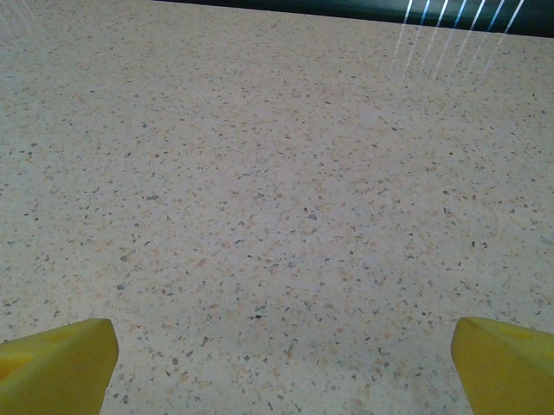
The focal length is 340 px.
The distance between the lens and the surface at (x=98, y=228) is twenty centimetres.
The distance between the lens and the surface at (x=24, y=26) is thirty-five centimetres.
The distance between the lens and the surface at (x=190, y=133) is twenty-five centimetres.
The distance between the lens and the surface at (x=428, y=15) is thirty-eight centimetres.
